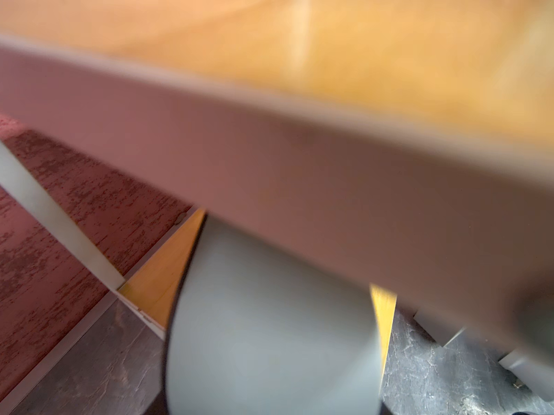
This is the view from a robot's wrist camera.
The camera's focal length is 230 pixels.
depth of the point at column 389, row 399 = 27.7 cm
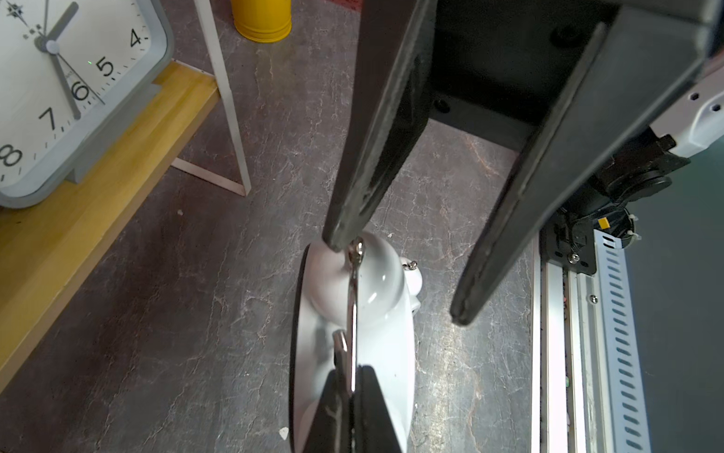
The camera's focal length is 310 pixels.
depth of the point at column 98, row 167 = 19.2 cm
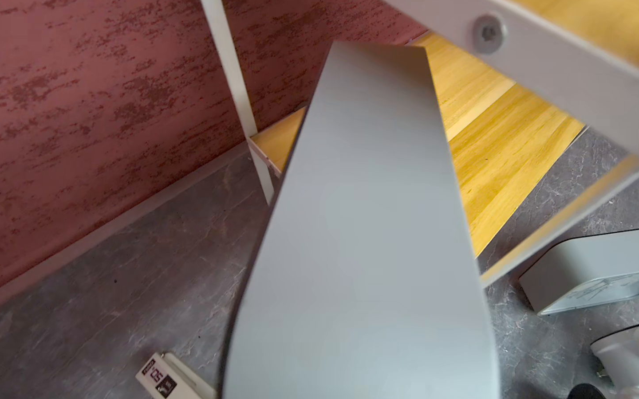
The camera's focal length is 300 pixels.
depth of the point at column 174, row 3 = 32.3 cm
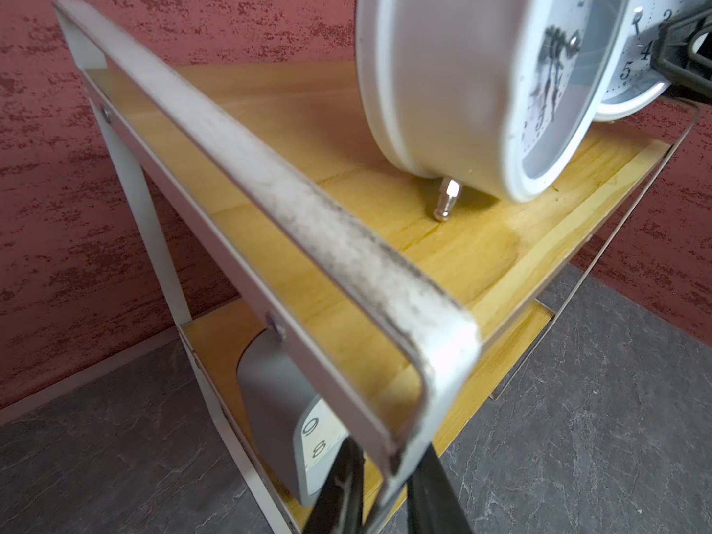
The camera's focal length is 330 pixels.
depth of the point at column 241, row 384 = 15.6 cm
